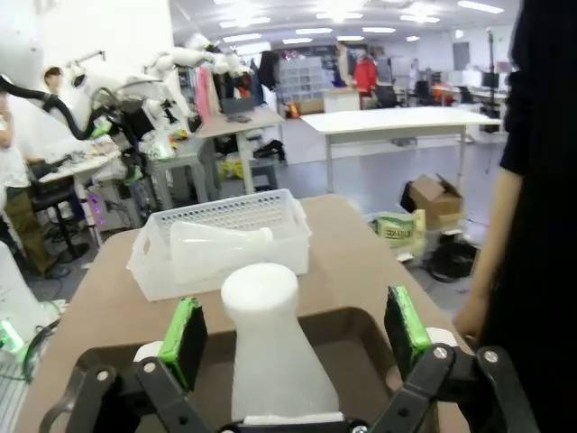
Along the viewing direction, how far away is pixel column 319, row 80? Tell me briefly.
I'd say 5.64m.
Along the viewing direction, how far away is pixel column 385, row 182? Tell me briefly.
Estimated at 3.25m.
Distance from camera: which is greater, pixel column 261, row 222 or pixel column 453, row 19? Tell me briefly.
I'd go with pixel column 453, row 19.
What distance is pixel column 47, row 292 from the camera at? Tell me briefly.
It's 2.07m away.
